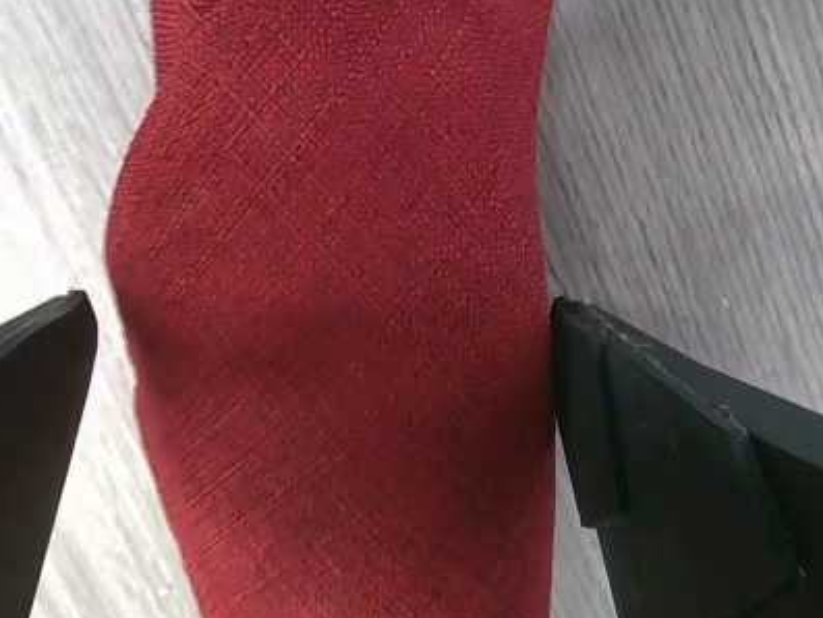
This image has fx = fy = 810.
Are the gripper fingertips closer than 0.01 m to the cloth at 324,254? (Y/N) N
